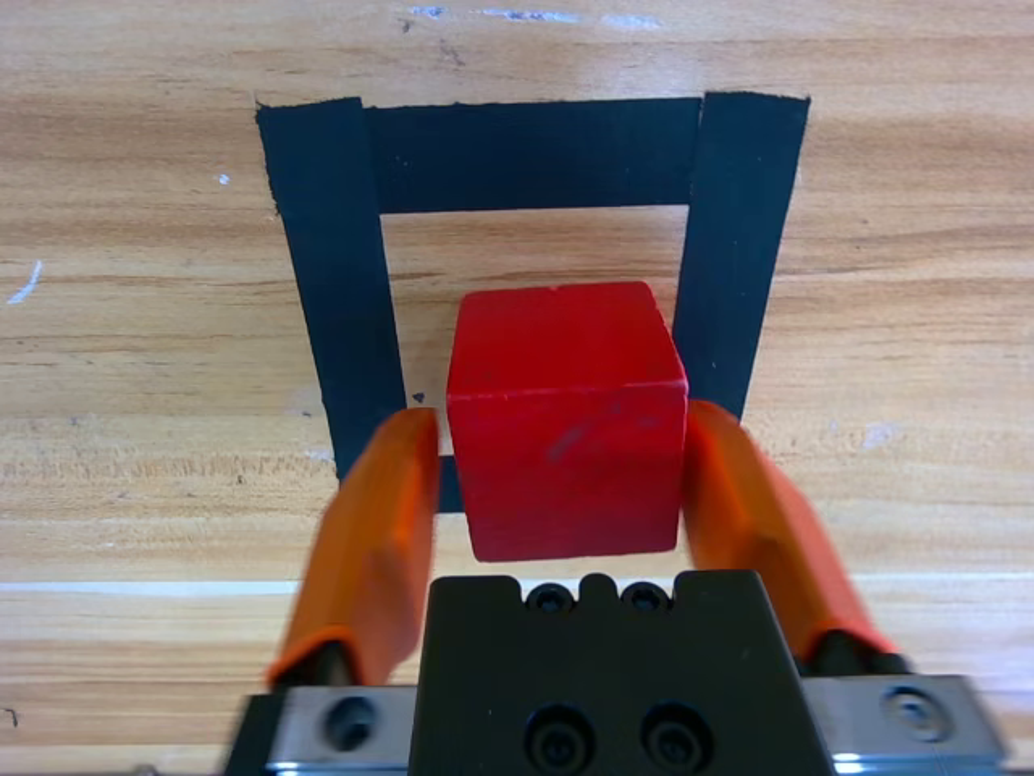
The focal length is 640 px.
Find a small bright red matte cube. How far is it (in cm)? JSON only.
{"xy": [566, 403], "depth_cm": 10.3}
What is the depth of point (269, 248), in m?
0.132
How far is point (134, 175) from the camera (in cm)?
12.4
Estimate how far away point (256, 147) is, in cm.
12.1
